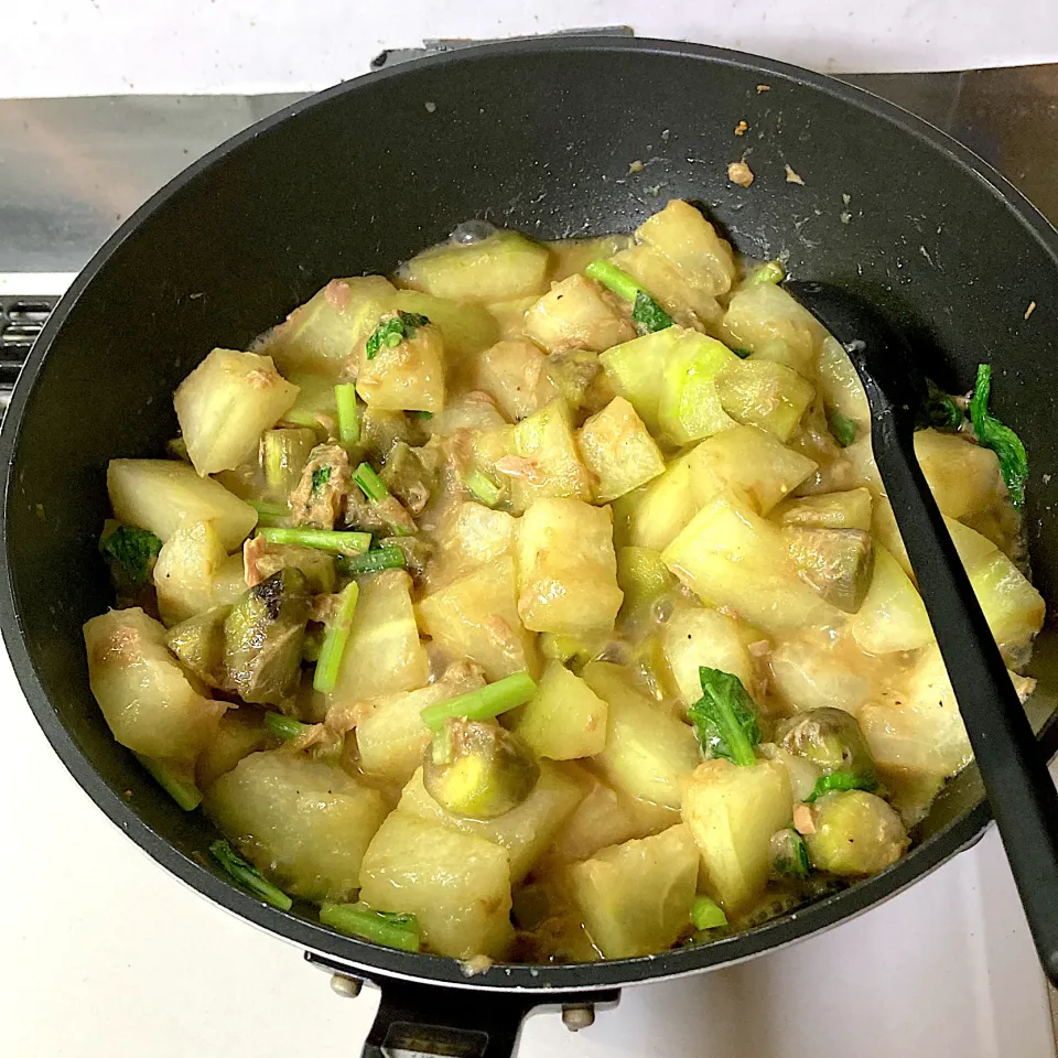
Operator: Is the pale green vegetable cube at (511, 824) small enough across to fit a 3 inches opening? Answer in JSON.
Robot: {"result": true}
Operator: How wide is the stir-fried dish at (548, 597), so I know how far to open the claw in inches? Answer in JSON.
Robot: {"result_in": 8.8}
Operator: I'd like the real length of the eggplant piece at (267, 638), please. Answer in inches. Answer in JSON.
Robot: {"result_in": 1.3}
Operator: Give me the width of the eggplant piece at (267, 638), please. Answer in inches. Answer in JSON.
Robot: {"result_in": 0.7}
